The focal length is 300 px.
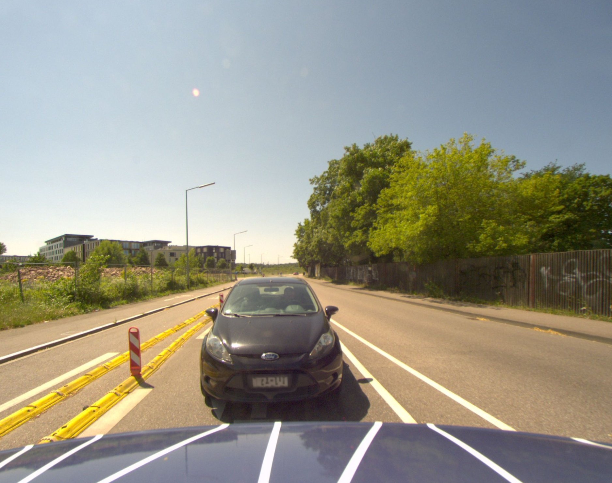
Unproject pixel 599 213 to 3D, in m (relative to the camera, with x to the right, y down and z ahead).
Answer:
(42.51, -3.73, 48.71)

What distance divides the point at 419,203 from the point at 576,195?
50321mm

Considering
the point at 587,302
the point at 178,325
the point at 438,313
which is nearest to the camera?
the point at 178,325

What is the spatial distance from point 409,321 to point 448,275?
725 cm

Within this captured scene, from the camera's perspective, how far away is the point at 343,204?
1197 inches

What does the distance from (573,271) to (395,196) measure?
433 inches

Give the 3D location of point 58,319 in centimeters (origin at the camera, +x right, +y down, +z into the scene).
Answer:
(-831, 259, 898)

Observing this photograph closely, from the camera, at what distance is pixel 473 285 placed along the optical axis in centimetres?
1450

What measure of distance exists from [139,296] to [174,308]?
3693 millimetres

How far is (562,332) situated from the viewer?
8.14 metres

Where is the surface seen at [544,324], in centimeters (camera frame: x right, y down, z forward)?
(694, 249, 927)

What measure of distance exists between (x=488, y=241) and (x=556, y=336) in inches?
224

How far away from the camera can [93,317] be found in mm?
10176

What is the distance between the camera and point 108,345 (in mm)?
6466

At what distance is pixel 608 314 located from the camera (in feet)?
30.3

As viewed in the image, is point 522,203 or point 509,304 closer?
point 509,304

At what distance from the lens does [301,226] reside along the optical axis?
211 feet

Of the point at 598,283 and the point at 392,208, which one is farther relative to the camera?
the point at 392,208

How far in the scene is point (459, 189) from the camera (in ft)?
53.1

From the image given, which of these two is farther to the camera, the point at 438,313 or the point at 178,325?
the point at 438,313

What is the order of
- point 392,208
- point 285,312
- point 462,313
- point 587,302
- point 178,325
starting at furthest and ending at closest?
point 392,208 → point 462,313 → point 587,302 → point 178,325 → point 285,312

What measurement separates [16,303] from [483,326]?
1760 centimetres

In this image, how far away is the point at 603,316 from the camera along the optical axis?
938cm
